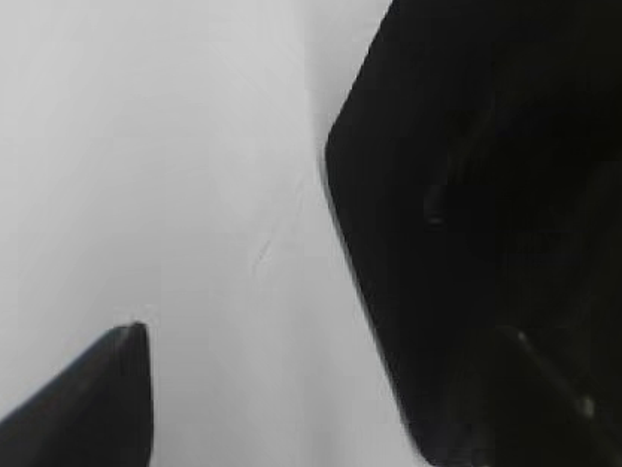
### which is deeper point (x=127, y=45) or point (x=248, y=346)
Point (x=127, y=45)

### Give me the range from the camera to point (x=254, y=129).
Roughly 0.36 m

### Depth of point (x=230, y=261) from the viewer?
Roughly 0.33 m

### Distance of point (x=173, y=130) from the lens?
Roughly 0.36 m

